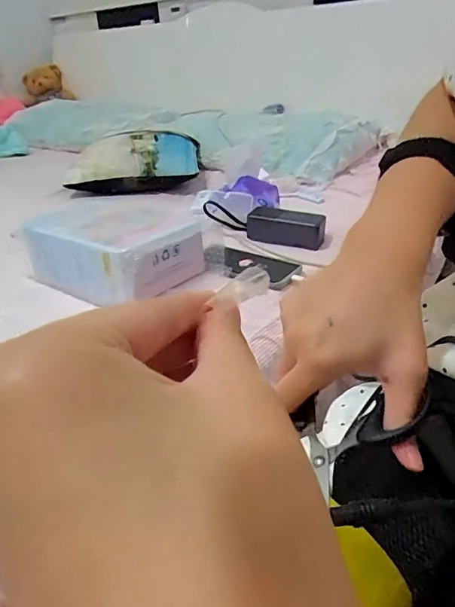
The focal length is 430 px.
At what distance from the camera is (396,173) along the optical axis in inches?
12.67

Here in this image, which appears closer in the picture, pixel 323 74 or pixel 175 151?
pixel 175 151

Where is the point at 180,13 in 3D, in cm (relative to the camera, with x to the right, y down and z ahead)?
(-17.0, -104.3, 156.4)

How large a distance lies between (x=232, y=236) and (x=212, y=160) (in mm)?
506

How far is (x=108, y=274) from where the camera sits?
524 mm

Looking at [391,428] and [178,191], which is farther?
[178,191]

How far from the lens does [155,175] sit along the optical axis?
3.219 ft

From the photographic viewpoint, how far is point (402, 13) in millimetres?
1121

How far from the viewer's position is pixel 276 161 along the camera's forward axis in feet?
3.464

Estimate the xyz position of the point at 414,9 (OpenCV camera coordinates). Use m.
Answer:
(0.474, -0.746, 1.100)

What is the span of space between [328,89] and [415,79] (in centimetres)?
23.4

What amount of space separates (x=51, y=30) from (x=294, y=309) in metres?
2.210

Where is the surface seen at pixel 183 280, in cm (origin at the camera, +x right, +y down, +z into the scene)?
(-6.1, -3.2, 60.5)

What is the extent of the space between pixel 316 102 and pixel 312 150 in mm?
279

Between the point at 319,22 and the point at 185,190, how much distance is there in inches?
25.82

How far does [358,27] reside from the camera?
3.811 feet

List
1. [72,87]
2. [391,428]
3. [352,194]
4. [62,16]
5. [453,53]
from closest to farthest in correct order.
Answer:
[391,428] < [352,194] < [453,53] < [62,16] < [72,87]

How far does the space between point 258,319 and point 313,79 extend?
0.964m

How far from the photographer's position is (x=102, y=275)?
1.738 ft

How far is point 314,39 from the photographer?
120.7 centimetres

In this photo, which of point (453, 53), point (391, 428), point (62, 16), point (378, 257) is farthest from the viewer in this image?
point (62, 16)

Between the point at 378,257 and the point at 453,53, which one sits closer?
the point at 378,257

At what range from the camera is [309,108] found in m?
1.230
